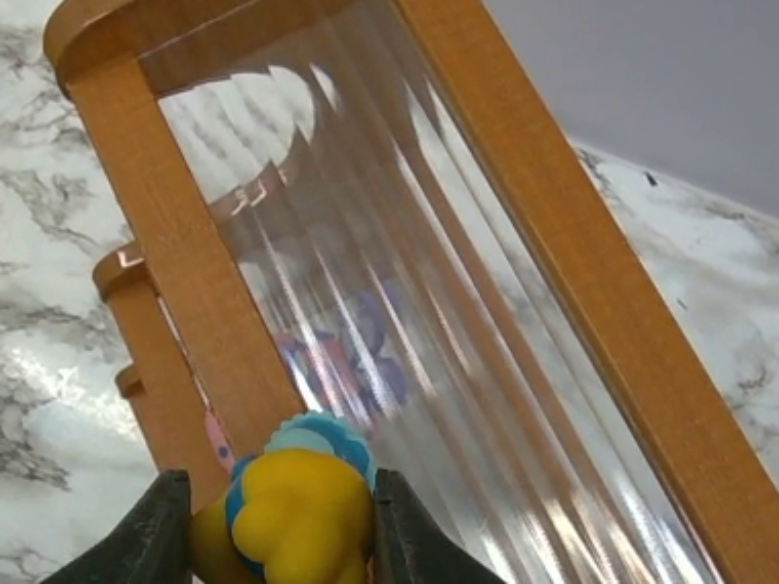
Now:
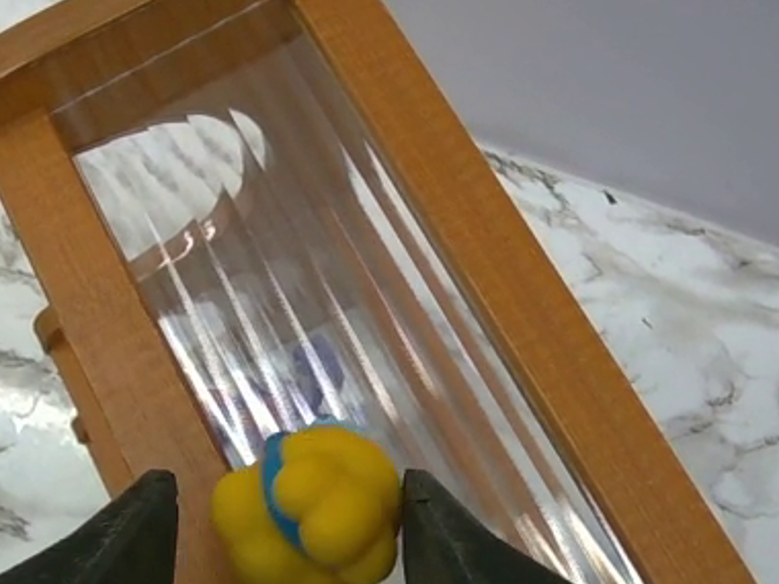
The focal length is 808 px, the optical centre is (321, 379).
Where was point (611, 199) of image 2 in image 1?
[652, 181]
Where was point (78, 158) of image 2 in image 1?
[163, 101]
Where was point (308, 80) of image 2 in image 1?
[383, 35]
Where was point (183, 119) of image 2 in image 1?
[262, 69]
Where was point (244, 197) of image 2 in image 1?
[316, 148]
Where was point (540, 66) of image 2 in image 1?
[589, 44]
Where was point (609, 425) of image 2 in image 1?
[660, 366]
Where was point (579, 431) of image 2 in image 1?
[631, 371]
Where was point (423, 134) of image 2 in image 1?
[492, 88]
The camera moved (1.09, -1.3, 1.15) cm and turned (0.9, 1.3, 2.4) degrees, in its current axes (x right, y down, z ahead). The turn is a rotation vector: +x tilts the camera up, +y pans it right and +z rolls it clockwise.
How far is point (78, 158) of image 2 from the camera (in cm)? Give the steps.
In image 1: (163, 101)
Lens distortion: small
Without the rotation = (163, 101) rotated by (-0.9, -1.3, -2.4) degrees = (133, 121)
Disparity in x = 133 - 78 = 55 px
Pixels from centre = 133 - 321 = -188 px
Depth = (focal length * move right - pixels from centre * move ahead) / disparity = (808 * 1.09 - (-188) * 1.15) / 55 = (880.72 - (-216.2)) / 55 = 1096.92 / 55 = 19.9 cm
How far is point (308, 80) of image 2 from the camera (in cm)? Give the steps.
In image 1: (383, 35)
Lens distortion: small
Without the rotation = (383, 35) rotated by (-0.9, -1.3, -2.4) degrees = (350, 48)
Disparity in x = 350 - 308 = 42 px
Pixels from centre = 350 - 321 = 29 px
Depth = (focal length * move right - pixels from centre * move ahead) / disparity = (808 * 1.09 - 29 * 1.15) / 42 = (880.72 - 33.35) / 42 = 847.37 / 42 = 20.2 cm
